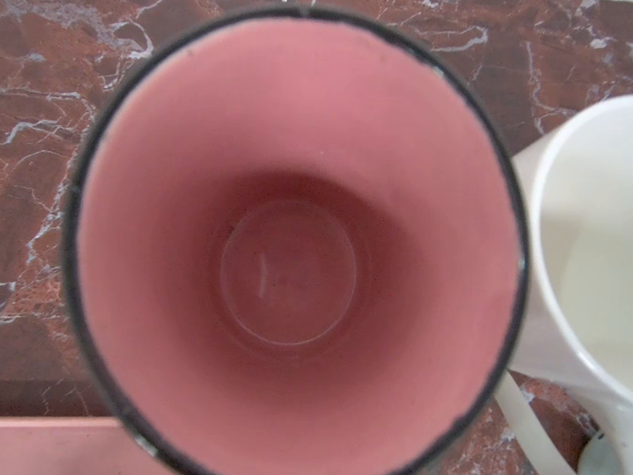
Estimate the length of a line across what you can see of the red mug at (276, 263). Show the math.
Actual span ≈ 7.8 cm
Edge pixels: (63, 263), (525, 264)
Span in the image = sqrt((525 - 63)^2 + (264 - 263)^2) = 462 px
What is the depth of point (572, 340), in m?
0.08
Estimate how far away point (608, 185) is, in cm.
11.8
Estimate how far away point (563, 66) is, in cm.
21.1
